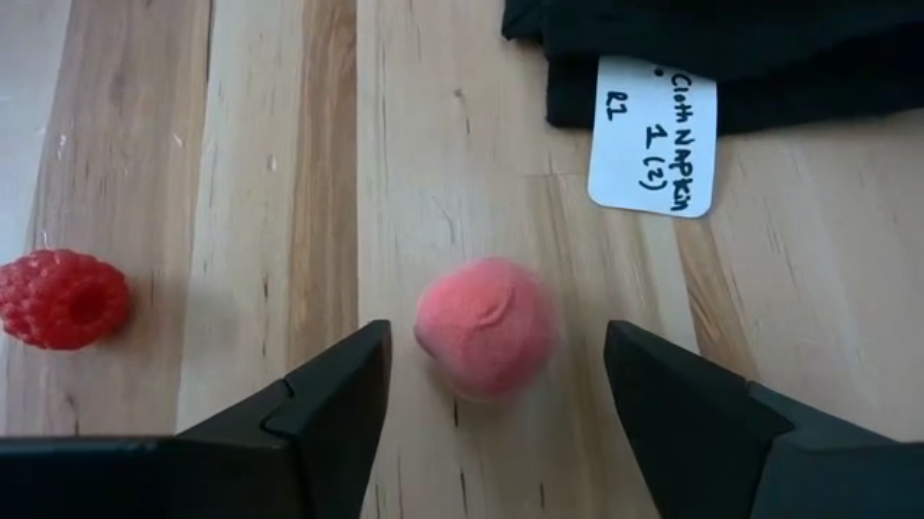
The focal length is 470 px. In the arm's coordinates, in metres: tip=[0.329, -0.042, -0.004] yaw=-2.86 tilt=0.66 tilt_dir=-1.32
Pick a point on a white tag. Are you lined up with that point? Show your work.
White tag: at (653, 152)
Spot straight below the gripper: (508, 345)
Offset right in the picture: about 0.044 m
Offset up in the picture: about 0.056 m
Picture right, in the arm's axes = (cos(yaw), sin(yaw)) = (cos(-2.86), sin(-2.86)) = (-0.961, -0.278)
Picture up, in the arm's axes = (-sin(yaw), cos(yaw)) = (0.278, -0.961)
Move = offset right * picture right + offset up * picture up = 0.044 * (-0.961, -0.278) + 0.056 * (0.278, -0.961) = (-0.027, -0.066) m
Target = tip + move = (0.329, -0.042) + (-0.027, -0.066) = (0.302, -0.108) m
Distance to move = sqrt((-0.027)^2 + (-0.066)^2) = 0.071 m
Lined up (within 0.02 m)? 0.071 >= 0.02, so no
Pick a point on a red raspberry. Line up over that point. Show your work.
Red raspberry: at (62, 289)
Spot straight below the gripper: (508, 345)
Offset right in the picture: about -0.100 m
Offset up in the picture: about 0.010 m
Picture right, in the arm's axes = (cos(yaw), sin(yaw)) = (cos(-2.86), sin(-2.86)) = (-0.961, -0.278)
Picture up, in the arm's axes = (-sin(yaw), cos(yaw)) = (0.278, -0.961)
Move = offset right * picture right + offset up * picture up = -0.100 * (-0.961, -0.278) + 0.010 * (0.278, -0.961) = (0.099, 0.018) m
Target = tip + move = (0.329, -0.042) + (0.099, 0.018) = (0.428, -0.024) m
Distance to move = sqrt(0.099^2 + 0.018^2) = 0.101 m
Lined up before the move (within 0.02 m)? 0.101 >= 0.02, so no
